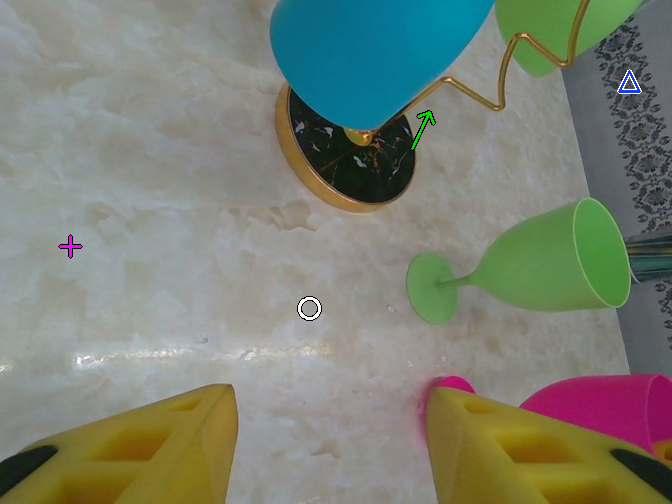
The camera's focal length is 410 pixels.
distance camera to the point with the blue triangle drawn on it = 727 millimetres
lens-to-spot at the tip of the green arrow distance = 499 millimetres
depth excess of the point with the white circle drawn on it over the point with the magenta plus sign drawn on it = 86 millimetres
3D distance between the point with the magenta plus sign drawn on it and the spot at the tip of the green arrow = 409 millimetres
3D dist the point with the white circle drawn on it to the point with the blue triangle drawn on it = 759 millimetres
